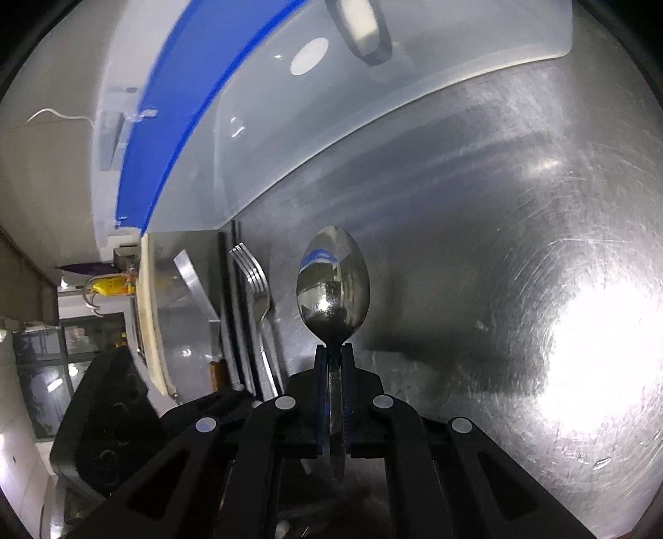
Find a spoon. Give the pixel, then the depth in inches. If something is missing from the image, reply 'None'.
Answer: column 332, row 285, 4.4 inches
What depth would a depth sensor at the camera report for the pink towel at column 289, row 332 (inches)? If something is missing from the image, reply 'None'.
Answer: None
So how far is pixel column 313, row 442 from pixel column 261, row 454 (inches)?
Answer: ~0.6 inches.
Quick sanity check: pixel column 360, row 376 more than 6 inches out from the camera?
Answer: No.
